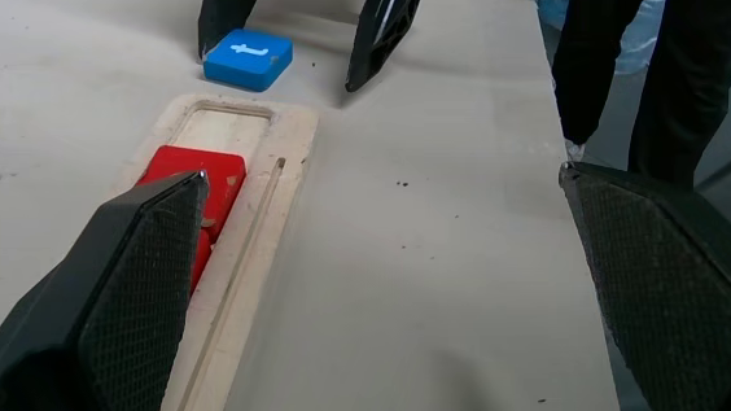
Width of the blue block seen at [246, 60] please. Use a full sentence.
Edge to edge, the blue block seen at [246, 60] spans 33 mm.
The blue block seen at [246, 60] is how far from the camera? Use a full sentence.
The blue block seen at [246, 60] sits 223 mm from the camera.
